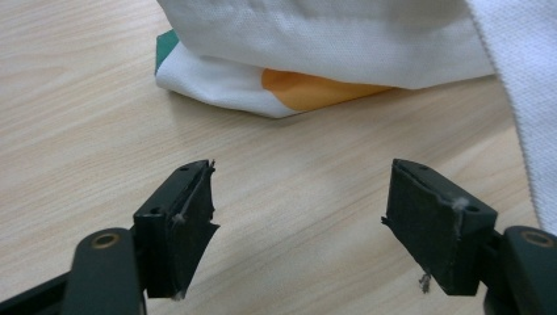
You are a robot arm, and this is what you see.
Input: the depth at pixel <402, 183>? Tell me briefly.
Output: 8.6 cm, roughly.
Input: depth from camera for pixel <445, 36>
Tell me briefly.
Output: Roughly 12.4 cm.
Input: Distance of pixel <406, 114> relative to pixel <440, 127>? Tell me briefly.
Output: approx 1.9 cm
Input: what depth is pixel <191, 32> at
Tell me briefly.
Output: About 12.8 cm from the camera.
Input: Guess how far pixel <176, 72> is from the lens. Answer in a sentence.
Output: The camera is 14.8 cm from pixel <176, 72>.
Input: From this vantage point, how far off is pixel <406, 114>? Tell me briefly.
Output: About 16.0 cm.
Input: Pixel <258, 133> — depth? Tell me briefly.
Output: 15.6 cm from the camera.
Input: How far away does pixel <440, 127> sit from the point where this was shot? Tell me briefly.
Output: Roughly 15.6 cm from the viewpoint.
